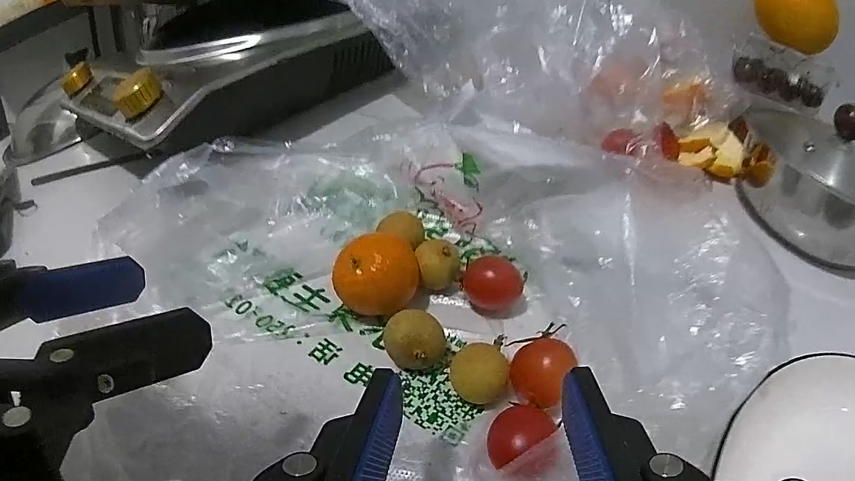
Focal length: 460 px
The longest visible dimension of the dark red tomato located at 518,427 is 2.4cm.
